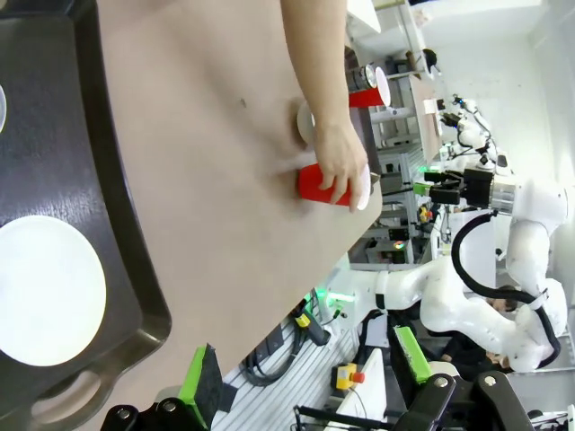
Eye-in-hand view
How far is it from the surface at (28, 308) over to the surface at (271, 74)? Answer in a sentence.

A string stretched from the surface at (28, 308) to the surface at (271, 74) would measure 51.1 cm.

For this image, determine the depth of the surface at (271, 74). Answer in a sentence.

The range from the camera to the surface at (271, 74) is 53.8 cm.

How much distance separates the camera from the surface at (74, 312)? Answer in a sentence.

In camera coordinates, the surface at (74, 312) has a depth of 20.9 cm.

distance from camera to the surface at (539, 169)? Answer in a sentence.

The surface at (539, 169) appears at a camera distance of 371.9 cm.

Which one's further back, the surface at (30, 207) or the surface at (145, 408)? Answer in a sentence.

Checking the surface at (30, 207) against the surface at (145, 408), the farther from the camera turns out to be the surface at (145, 408).

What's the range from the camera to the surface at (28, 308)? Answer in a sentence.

The range from the camera to the surface at (28, 308) is 17.6 cm.

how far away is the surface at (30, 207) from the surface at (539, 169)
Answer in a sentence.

The actual distance between the surface at (539, 169) and the surface at (30, 207) is close to 530.6 cm.

